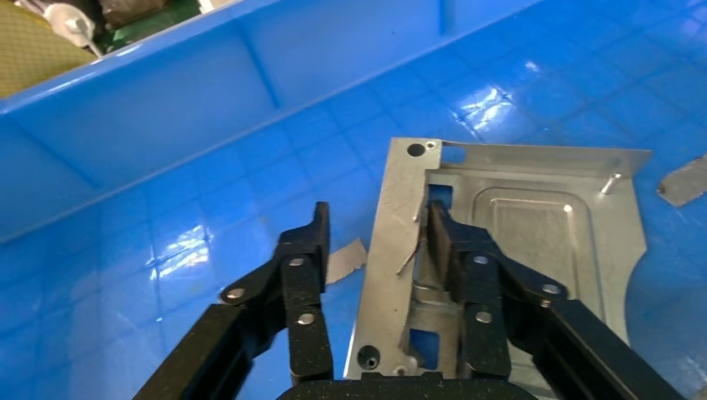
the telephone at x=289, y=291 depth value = Not in the image
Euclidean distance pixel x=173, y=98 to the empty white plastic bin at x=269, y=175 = Not in view
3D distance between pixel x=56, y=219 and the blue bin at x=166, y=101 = 5.5 in
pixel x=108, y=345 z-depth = 8.7 in
